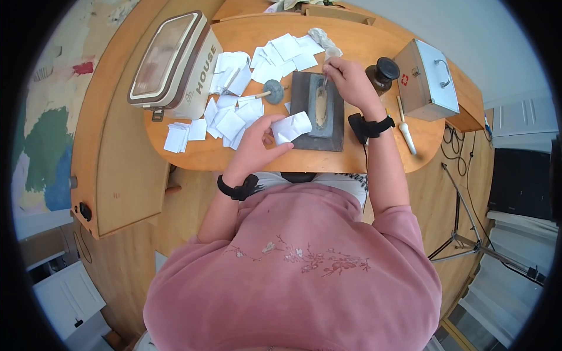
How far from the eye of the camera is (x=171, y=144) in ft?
1.629

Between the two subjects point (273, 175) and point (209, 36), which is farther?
point (273, 175)

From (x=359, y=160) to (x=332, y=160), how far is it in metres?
0.090

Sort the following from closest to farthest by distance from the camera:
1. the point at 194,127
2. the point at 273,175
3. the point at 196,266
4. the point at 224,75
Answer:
the point at 196,266 → the point at 224,75 → the point at 194,127 → the point at 273,175

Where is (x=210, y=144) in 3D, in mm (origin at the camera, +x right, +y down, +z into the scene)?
(-211, -93, 507)

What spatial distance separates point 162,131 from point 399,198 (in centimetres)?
70.6

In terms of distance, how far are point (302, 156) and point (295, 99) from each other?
0.528ft

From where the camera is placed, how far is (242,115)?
1.541 feet

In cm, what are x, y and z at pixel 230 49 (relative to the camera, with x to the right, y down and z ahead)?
(-18.3, -44.7, 50.8)

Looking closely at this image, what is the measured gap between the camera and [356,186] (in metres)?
0.574

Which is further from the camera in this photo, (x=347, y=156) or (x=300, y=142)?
(x=347, y=156)

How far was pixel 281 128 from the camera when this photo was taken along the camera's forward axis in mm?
382

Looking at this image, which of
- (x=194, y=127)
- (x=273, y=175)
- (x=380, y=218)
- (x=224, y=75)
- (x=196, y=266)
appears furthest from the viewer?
(x=273, y=175)

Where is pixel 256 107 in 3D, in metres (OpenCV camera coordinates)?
(-0.069, -0.190, 0.474)

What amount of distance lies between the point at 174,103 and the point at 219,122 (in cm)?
15.3

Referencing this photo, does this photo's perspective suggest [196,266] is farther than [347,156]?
No

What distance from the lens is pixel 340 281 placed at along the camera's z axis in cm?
22.2

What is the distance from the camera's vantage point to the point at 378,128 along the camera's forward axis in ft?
1.032

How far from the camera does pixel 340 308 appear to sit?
0.589 ft

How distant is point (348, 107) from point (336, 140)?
10.3cm

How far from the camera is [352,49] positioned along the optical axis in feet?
1.564

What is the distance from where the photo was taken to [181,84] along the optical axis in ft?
1.098

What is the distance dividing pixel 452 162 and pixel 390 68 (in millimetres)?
1374
